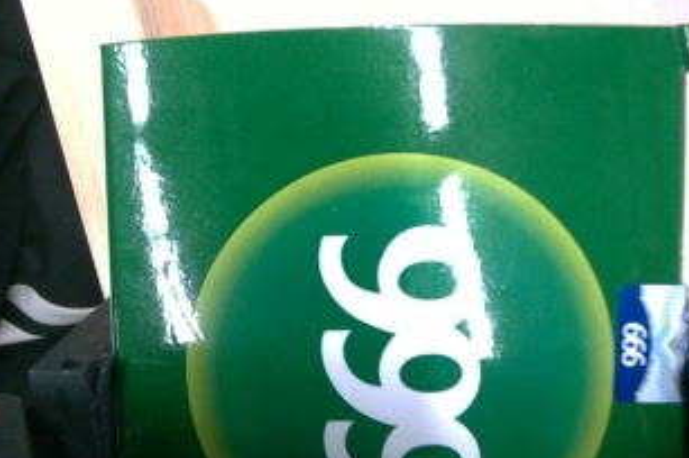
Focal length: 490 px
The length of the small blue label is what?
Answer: 1.6 cm
